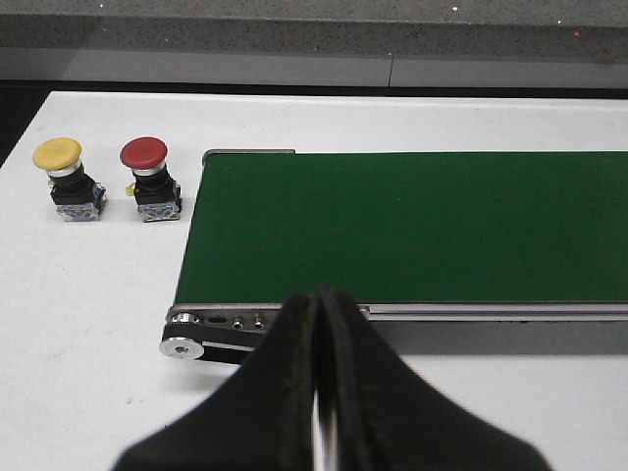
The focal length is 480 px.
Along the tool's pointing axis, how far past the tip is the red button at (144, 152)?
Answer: Approximately 30.6 centimetres.
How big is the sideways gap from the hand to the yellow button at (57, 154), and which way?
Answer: Approximately 20.9 centimetres left.
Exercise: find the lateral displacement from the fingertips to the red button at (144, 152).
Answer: I'd say 13.9 centimetres left.
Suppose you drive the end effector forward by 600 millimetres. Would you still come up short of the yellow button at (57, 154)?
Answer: no
